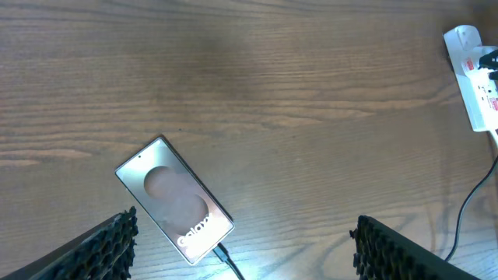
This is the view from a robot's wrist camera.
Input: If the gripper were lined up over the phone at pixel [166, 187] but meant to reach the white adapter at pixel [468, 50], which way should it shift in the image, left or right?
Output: right
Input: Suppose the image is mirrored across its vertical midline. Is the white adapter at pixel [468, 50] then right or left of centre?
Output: left
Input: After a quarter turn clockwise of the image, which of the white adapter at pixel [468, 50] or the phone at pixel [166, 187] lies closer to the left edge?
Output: the phone
